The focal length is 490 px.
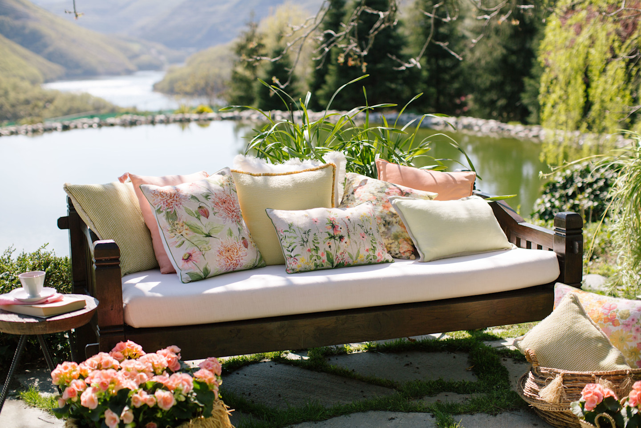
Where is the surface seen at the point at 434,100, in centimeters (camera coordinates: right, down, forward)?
(406, -403, 1767)

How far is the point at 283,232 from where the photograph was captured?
2.07 m

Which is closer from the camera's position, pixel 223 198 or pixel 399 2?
pixel 223 198

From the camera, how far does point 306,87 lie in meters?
18.3

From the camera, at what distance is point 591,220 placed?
434 centimetres

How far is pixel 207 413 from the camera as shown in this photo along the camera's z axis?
133 centimetres

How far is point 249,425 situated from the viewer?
1768mm

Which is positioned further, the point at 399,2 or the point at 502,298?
the point at 399,2

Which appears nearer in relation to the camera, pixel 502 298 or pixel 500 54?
pixel 502 298

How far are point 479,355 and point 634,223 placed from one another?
1157mm

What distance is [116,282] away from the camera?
1671mm

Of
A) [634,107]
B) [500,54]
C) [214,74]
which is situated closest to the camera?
[634,107]

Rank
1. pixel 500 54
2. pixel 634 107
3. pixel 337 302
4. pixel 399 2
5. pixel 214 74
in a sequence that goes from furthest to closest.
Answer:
pixel 214 74
pixel 500 54
pixel 634 107
pixel 399 2
pixel 337 302

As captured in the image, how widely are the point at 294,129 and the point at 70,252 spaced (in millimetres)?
1312

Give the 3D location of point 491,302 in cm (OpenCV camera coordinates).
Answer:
(72, 37, 207)

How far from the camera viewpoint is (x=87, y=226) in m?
2.03

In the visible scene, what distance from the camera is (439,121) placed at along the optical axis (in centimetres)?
1484

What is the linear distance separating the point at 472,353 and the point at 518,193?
548 centimetres

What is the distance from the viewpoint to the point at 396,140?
3.09 meters

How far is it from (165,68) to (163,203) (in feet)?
96.7

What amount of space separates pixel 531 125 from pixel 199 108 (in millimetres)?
12071

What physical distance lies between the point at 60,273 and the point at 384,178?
1706mm

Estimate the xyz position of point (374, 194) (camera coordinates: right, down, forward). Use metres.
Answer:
(0.26, -0.10, 2.38)
